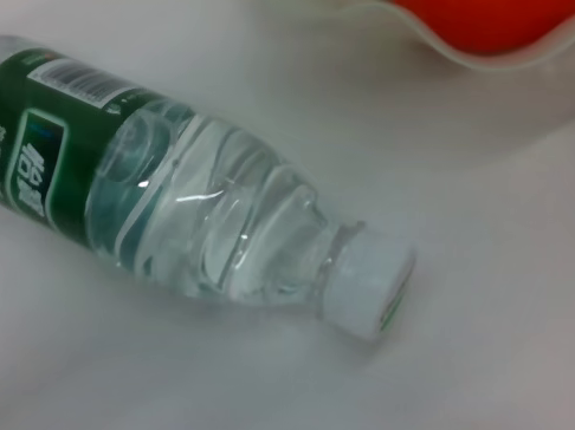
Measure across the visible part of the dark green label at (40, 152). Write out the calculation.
Real size ≈ 5.5 cm
Endpoints: (14, 210), (82, 64)
Size in pixels = √((82 - 14)² + (210 - 64)²) = 161 px
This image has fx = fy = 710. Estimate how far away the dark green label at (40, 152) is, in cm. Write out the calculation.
Depth = focal length · real size / size in pixels = 710 · 5.5 / 161 = 24.3 cm
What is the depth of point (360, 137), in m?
0.276
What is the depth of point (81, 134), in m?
0.226
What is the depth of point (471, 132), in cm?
26.8
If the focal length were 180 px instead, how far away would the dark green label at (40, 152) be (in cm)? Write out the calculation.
Depth = focal length · real size / size in pixels = 180 · 5.5 / 161 = 6.1 cm
